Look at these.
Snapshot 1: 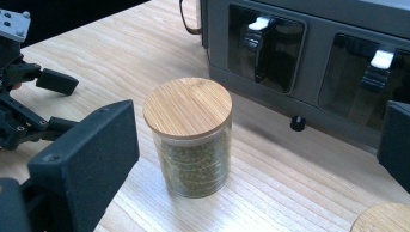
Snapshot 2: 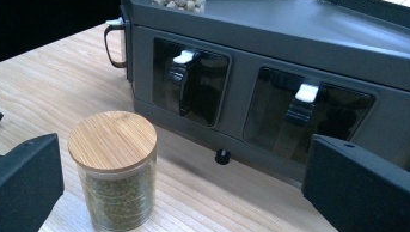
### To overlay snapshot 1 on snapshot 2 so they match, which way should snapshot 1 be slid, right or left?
Left

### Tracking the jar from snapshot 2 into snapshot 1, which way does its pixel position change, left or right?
Right

